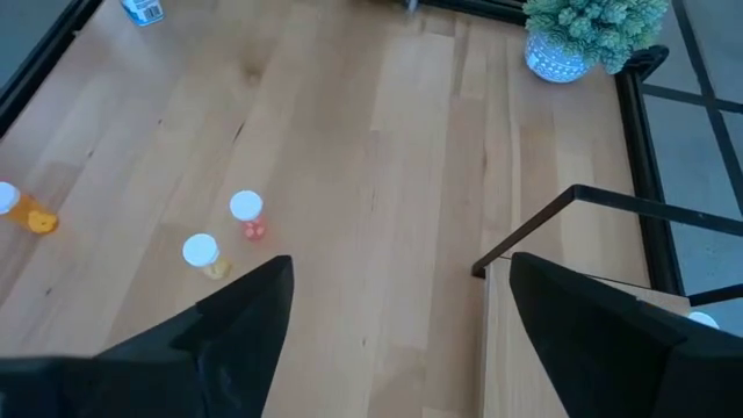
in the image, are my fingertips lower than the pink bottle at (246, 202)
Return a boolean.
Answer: True
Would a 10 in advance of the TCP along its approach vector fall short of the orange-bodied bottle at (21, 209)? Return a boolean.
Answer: False
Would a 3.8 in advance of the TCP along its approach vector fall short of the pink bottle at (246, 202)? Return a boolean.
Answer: True
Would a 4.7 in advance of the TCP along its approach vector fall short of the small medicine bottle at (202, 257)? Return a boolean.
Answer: True
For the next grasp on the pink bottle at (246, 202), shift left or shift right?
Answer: left
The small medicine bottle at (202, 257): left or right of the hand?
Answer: left
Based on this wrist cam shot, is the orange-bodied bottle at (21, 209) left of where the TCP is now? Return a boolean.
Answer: True
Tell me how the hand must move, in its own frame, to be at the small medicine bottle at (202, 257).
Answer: 5.8 in left, 3.5 in down and 6.8 in forward
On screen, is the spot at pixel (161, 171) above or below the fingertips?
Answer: Above
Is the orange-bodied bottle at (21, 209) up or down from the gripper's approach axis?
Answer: Down
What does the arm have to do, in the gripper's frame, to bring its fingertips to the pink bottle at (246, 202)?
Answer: 4.7 in left, 2.2 in down and 8.4 in forward
